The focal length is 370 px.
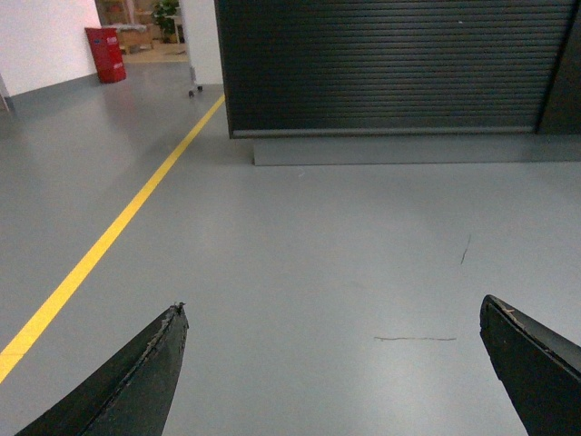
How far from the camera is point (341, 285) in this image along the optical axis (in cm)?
99.8

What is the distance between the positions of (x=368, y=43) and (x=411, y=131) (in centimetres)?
41.9

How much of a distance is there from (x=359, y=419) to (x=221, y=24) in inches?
55.24

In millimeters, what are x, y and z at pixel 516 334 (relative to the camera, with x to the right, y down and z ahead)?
(50, 26, 83)

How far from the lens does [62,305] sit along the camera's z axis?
945 mm

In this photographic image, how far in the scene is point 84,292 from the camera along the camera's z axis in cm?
98.7

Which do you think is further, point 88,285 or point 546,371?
point 88,285

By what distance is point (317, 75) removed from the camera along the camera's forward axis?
149.9 cm

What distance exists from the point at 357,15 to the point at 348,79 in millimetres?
233

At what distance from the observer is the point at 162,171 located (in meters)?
1.714

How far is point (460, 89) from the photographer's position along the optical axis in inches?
60.12

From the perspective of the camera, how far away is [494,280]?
100.7 centimetres

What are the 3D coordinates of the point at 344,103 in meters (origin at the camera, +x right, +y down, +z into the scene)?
(0.193, -0.523, 1.553)

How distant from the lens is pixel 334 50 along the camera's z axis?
1453 millimetres

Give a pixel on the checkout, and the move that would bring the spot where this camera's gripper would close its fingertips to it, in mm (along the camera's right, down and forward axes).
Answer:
(390,68), offset (367, -667, 1386)

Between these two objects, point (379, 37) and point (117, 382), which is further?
point (379, 37)

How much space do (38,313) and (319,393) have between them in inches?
29.36

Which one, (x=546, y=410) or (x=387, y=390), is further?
(x=387, y=390)
